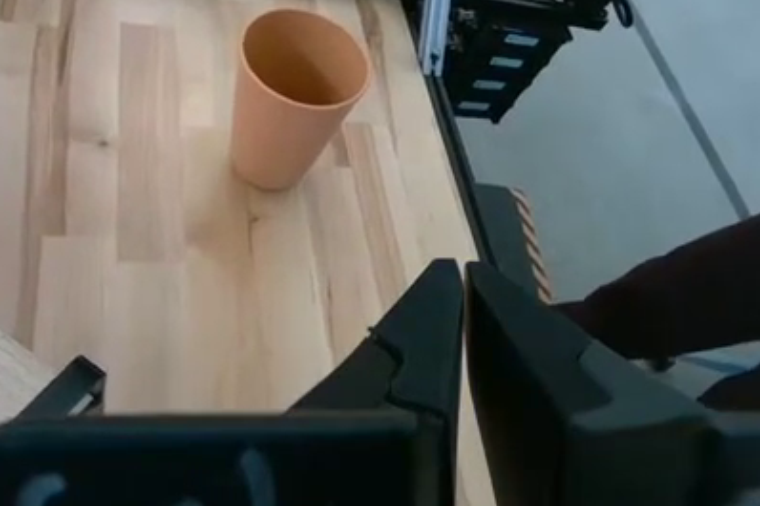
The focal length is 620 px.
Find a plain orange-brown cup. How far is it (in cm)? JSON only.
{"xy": [306, 67], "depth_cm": 45.2}
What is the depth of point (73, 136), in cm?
44.0
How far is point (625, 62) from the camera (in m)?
2.415
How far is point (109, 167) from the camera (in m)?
0.438
